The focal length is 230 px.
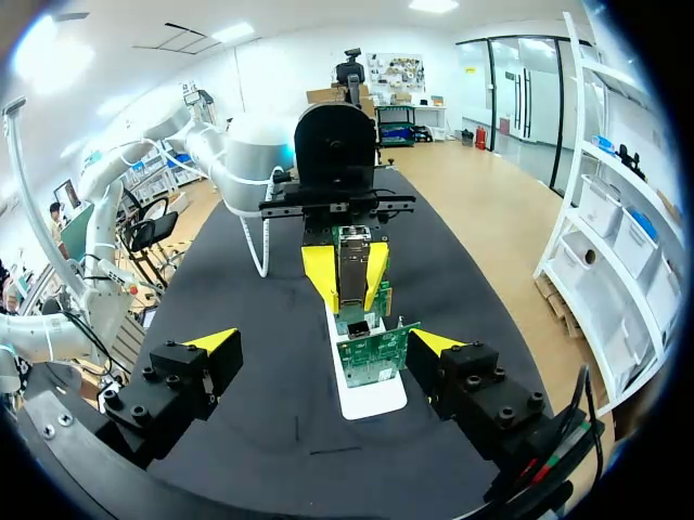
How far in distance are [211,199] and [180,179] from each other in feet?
5.818

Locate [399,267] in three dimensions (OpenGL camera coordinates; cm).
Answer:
(12.0, -2.5, -40.7)

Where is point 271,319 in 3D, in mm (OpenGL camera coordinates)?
(-103, -108, -360)

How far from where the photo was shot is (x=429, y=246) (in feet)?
1.424

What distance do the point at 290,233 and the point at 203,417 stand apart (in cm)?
50.4

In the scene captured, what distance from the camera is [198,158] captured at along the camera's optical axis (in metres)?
0.383

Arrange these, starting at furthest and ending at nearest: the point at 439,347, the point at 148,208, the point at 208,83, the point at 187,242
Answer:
the point at 208,83 → the point at 187,242 → the point at 148,208 → the point at 439,347

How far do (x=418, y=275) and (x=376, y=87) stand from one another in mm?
4287

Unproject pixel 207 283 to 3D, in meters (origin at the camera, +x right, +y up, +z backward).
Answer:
(-0.278, -0.066, -0.451)

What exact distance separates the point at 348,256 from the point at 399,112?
14.392 ft

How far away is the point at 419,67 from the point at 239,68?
323.4cm

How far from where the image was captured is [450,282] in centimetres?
35.6

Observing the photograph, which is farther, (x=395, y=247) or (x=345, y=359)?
(x=395, y=247)

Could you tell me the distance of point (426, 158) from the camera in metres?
2.883

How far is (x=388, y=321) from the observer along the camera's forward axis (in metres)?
0.325

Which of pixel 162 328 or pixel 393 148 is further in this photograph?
pixel 393 148

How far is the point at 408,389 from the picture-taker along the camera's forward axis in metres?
0.238

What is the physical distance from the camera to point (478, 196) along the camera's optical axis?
194.9cm

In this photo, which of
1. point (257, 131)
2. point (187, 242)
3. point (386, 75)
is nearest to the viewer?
point (257, 131)

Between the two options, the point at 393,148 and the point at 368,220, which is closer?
the point at 368,220

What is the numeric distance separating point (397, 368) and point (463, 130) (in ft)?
15.605

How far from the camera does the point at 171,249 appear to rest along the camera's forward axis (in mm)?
2012

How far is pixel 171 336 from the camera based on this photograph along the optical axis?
0.343 metres
